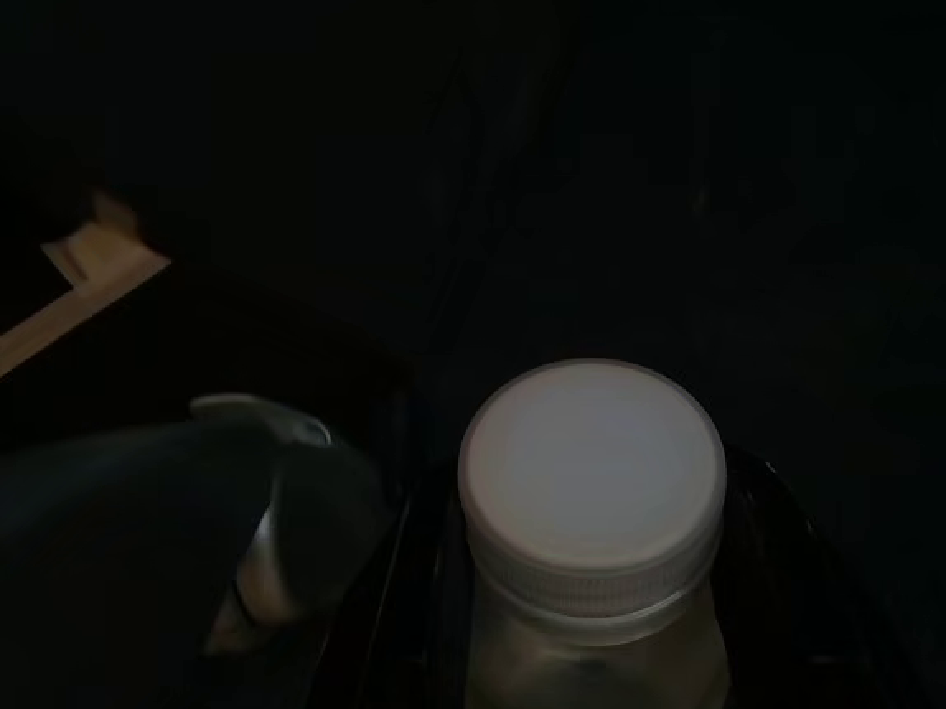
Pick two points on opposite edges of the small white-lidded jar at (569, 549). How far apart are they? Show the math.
Physical span ≈ 2.9 cm
Edge pixels: (472, 550), (716, 548)
Apparent span = √((716 - 472)² + (550 - 548)²) = 244 px
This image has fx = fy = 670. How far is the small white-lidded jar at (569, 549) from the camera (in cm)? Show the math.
Distance from the camera = focal length · physical span / apparent span = 670 · 2.9 / 244 = 8.0 cm
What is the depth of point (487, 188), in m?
0.586
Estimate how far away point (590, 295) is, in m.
0.587
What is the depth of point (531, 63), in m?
0.587
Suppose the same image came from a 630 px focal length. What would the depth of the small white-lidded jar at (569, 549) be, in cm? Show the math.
Distance from the camera = focal length · physical span / apparent span = 630 · 2.9 / 244 = 7.5 cm
